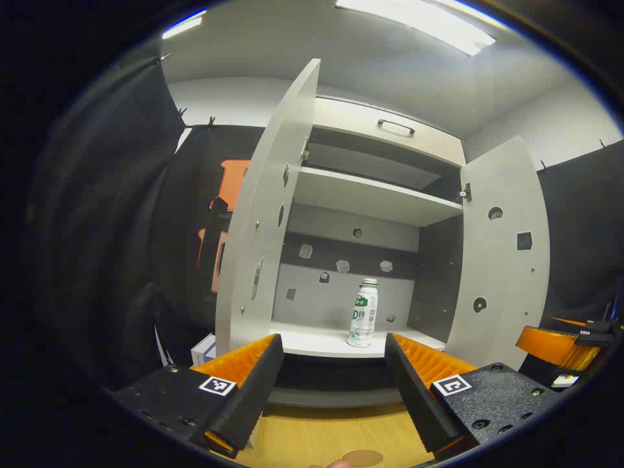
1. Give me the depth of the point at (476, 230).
405 millimetres
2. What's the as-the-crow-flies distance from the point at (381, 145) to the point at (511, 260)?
479 millimetres
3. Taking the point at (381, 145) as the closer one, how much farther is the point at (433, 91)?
745 millimetres
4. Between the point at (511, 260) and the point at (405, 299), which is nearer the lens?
the point at (511, 260)
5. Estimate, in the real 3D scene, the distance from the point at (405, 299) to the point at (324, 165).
629 millimetres
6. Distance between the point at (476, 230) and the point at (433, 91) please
1908 millimetres
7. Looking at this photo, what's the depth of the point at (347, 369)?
584 millimetres
